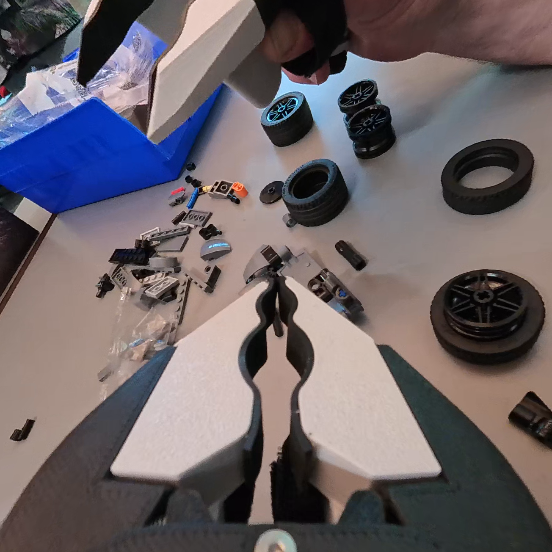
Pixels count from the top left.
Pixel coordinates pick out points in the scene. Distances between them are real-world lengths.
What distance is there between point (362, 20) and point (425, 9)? ~1.3 in.
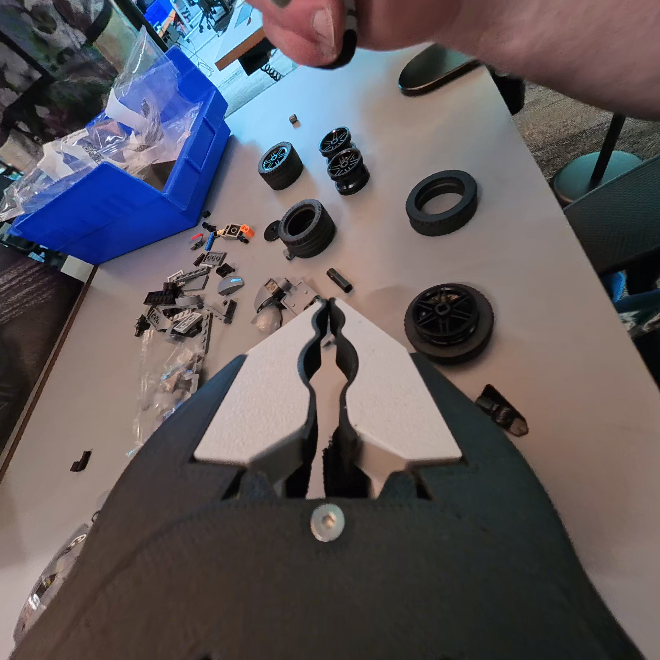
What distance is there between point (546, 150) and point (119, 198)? ~54.4 in.
